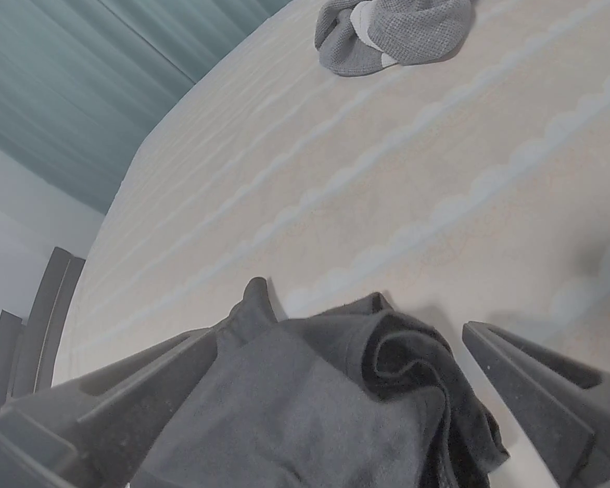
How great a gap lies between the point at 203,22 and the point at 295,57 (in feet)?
3.816

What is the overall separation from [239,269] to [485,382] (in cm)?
20.1

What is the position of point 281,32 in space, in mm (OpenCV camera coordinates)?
(-72, -535, 564)

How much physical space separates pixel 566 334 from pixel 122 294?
1.824 feet

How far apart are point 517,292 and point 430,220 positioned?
0.062 m

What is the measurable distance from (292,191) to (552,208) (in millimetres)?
195

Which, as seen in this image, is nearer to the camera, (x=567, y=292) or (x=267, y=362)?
(x=567, y=292)

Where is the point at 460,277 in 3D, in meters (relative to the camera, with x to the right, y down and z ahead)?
(0.078, 0.019, 0.124)

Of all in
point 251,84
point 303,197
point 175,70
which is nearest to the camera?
point 303,197

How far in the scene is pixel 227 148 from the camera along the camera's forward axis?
38.9 cm

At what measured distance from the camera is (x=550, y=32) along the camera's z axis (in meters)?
0.117

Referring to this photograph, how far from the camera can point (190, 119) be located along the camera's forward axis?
2.271ft

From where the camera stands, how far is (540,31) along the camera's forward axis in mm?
123

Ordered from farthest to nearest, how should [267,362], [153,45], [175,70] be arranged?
1. [175,70]
2. [153,45]
3. [267,362]

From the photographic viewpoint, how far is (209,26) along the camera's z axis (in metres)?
1.086

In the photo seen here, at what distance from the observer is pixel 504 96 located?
0.440 feet

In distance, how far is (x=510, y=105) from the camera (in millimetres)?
130

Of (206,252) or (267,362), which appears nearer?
(267,362)

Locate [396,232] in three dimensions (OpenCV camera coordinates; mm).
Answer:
(55, -6, 157)

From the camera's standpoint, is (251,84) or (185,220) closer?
(185,220)

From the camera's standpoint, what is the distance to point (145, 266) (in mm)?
404

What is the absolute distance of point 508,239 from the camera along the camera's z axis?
113 mm

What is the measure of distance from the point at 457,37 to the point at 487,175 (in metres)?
0.143
